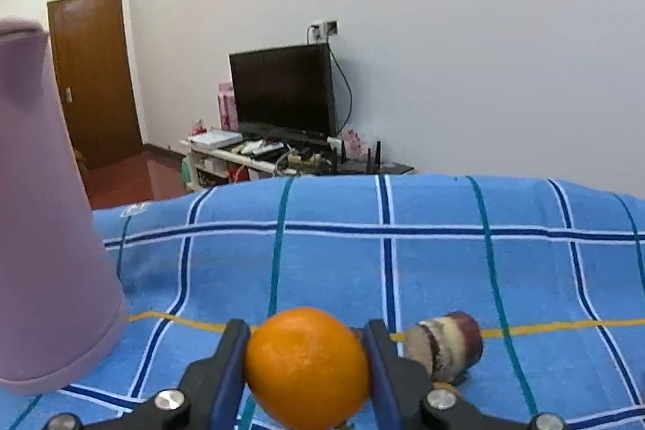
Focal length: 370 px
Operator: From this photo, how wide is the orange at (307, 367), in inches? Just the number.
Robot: 1.3
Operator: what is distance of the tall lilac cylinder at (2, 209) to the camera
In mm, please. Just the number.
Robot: 153
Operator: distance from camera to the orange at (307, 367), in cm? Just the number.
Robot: 9.4
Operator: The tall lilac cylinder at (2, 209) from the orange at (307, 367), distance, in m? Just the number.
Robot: 0.185
